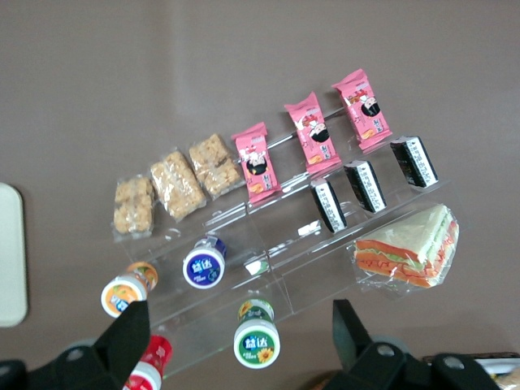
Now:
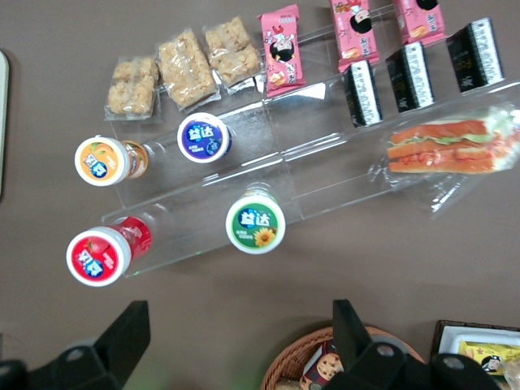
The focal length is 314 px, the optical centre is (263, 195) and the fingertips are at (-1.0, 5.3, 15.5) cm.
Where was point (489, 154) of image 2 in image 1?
[425, 275]
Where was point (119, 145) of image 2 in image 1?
[135, 283]
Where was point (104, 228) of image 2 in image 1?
[138, 364]
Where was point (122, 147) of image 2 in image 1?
[138, 283]
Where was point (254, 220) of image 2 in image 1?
[255, 343]
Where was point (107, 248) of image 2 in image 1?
[143, 382]
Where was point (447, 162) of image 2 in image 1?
[398, 273]
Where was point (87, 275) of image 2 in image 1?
out of view
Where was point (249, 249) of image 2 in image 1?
[255, 365]
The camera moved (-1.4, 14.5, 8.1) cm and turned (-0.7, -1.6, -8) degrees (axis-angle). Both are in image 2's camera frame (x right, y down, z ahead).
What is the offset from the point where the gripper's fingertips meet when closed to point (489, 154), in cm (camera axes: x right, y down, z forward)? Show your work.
In image 1: (425, 275)
Lens distortion: small
With the camera's turn undone = (425, 275) rotated by (0.7, 1.6, 8) degrees = (423, 295)
Parallax in y = 295 - 154 = 141 px
Pixels from centre = 295 - 195 = 100 px
Depth = (focal length · move down - pixels from centre · move ahead) / parallax = (314 · 14.5 - 100 · 8.1) / 141 = (4553 - 810) / 141 = 3743 / 141 = 26.5 cm
Right of the camera ≈ 19.3 cm
Down from the camera ≈ -3.5 cm
Offset = (right, down, depth) - fingertips = (19.3, -3.5, 26.5) - (-1.0, 5.3, 15.5) = (20.3, -8.8, 11.0) cm
Between the fingers? no
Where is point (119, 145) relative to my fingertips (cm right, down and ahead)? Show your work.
In image 1: (135, 283)
Lens distortion: small
With the camera's turn undone = (135, 283) rotated by (0.7, 1.6, 8) degrees = (135, 260)
Parallax in y = 260 - 145 = 115 px
Pixels from centre = 260 - 195 = 65 px
Depth = (focal length · move down - pixels from centre · move ahead) / parallax = (314 · 14.5 - 65 · 8.1) / 115 = (4553 - 526.5) / 115 = 4026.5 / 115 = 35.0 cm
Right of the camera ≈ -16.2 cm
Down from the camera ≈ -5.6 cm
Offset = (right, down, depth) - fingertips = (-16.2, -5.6, 35.0) - (-1.0, 5.3, 15.5) = (-15.2, -10.9, 19.5) cm
Between the fingers? no
